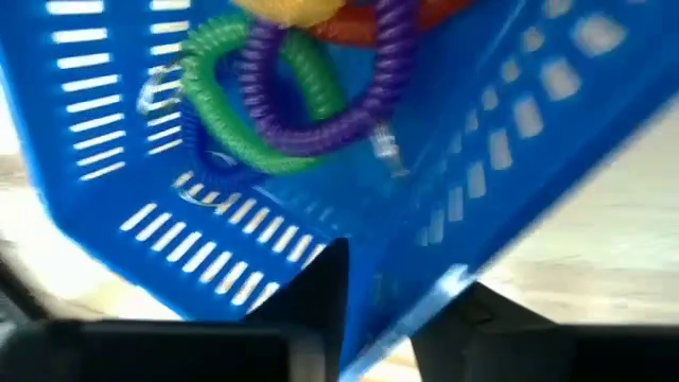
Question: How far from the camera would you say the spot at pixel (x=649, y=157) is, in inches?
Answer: 3.5 inches

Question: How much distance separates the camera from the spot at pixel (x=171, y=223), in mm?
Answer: 147 millimeters

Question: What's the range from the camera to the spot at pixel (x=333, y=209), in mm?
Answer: 151 millimeters

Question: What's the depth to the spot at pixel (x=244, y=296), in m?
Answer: 0.137 meters

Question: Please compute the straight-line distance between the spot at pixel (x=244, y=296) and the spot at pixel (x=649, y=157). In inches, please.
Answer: 5.4 inches

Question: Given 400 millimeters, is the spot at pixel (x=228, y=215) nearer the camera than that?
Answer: yes

